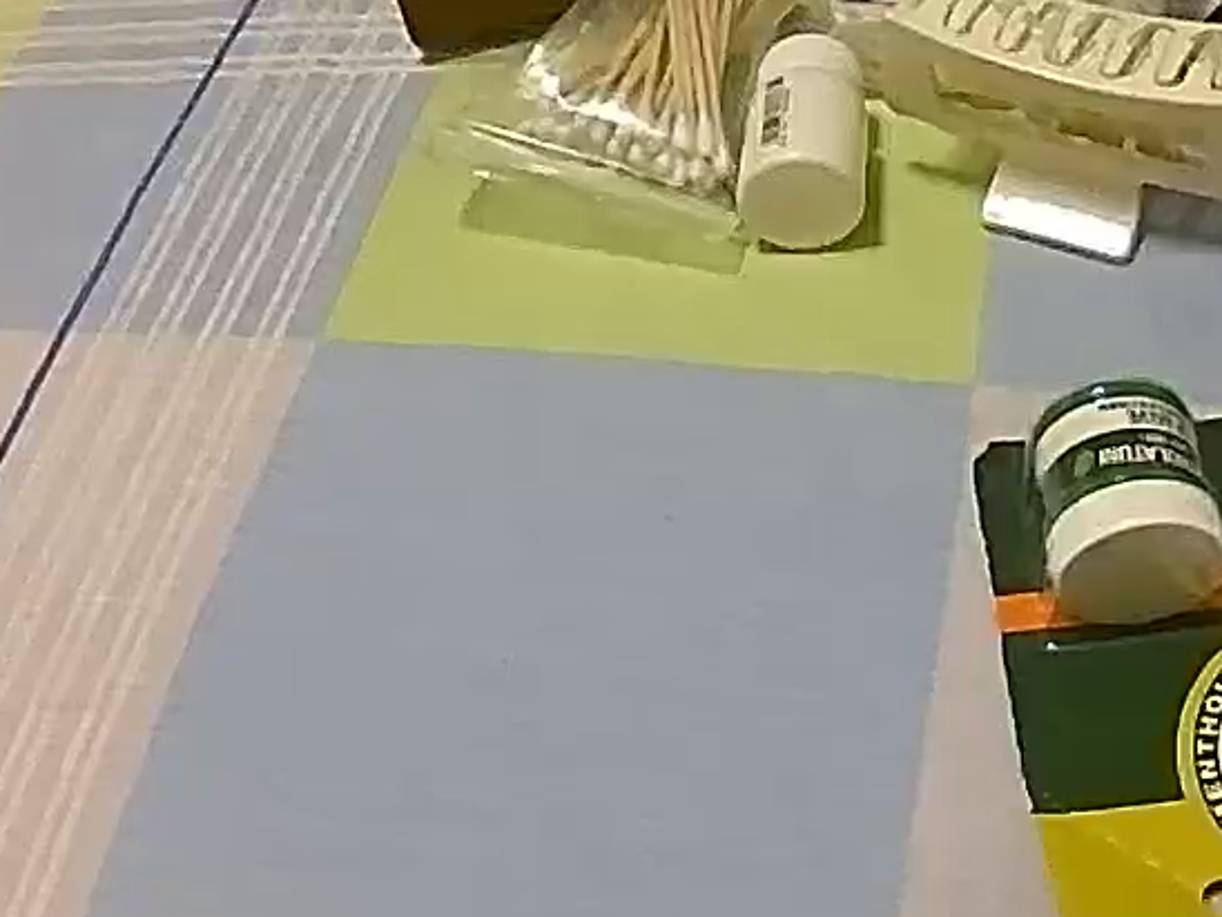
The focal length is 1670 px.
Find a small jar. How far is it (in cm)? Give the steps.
Location: (1133, 498)
Opposite edges: (1101, 382), (1149, 623)
Span in pixels = sqrt((1149 - 1101)**2 + (623 - 382)**2) = 246 px
Real span ~ 4.4 cm
Depth = focal length * real span / span in pixels = 1670 * 4.4 / 246 = 29.9 cm
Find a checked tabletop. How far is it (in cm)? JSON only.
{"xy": [498, 695], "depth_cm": 30.6}
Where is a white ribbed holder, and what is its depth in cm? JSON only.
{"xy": [1089, 81], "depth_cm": 32.4}
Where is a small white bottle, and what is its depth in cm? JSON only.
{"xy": [803, 141], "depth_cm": 34.2}
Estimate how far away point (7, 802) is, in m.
0.303
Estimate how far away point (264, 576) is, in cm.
32.6
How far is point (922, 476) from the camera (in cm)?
32.3
